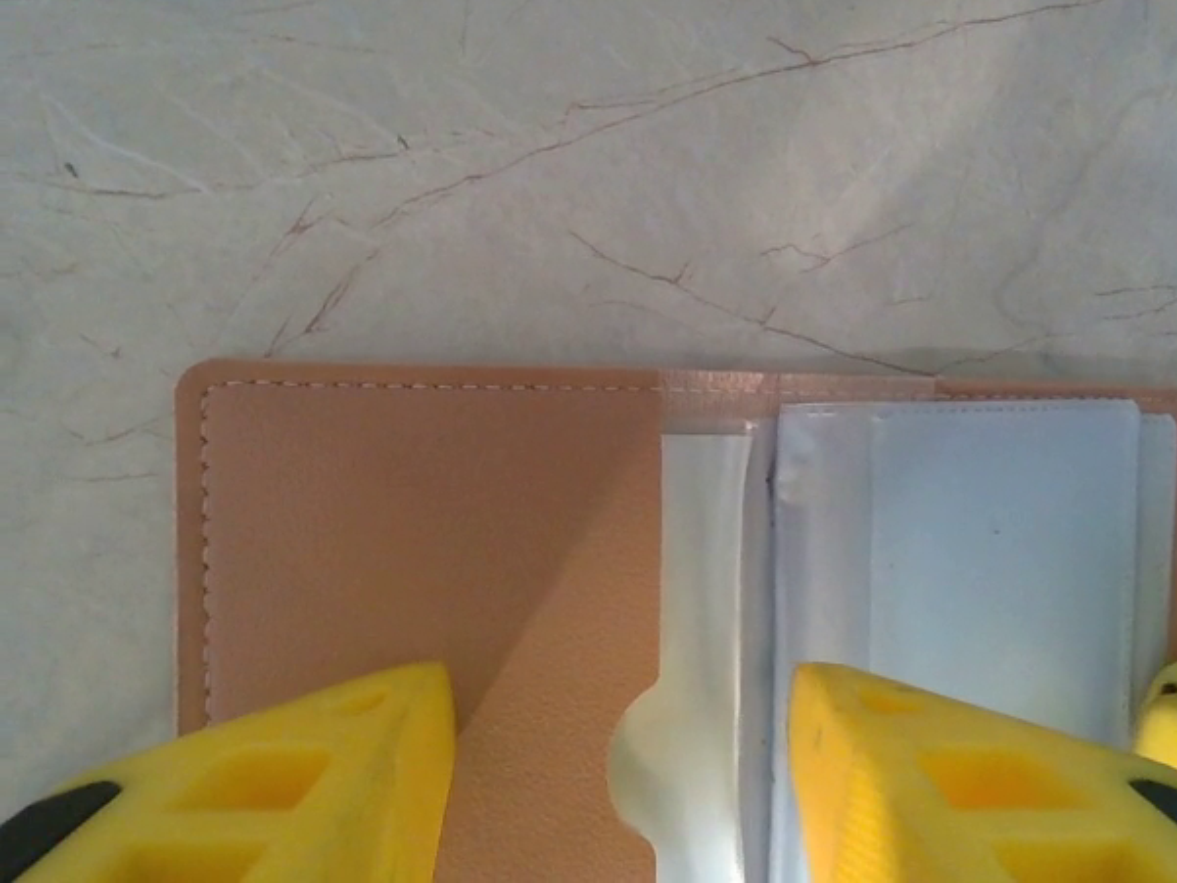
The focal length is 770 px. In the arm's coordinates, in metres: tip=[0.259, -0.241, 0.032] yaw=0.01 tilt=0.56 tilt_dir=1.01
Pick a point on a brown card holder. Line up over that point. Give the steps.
Brown card holder: at (380, 515)
Going straight down, the gripper lands at: (594, 677)
Offset right in the picture ≈ -0.028 m
Offset up in the picture ≈ 0.023 m
Picture right, in the arm's axes = (cos(yaw), sin(yaw)) = (cos(0.01), sin(0.01)) = (1.000, 0.010)
Picture up, in the arm's axes = (-sin(yaw), cos(yaw)) = (-0.010, 1.000)
Move = offset right × picture right + offset up × picture up = -0.028 × (1.000, 0.010) + 0.023 × (-0.010, 1.000) = (-0.028, 0.023) m
Target = tip + move = (0.259, -0.241) + (-0.028, 0.023) = (0.231, -0.218) m
Distance to move = √((-0.028)² + 0.023²) = 0.036 m
Already lined up (within 0.02 m)? 0.036 ≥ 0.02, so no
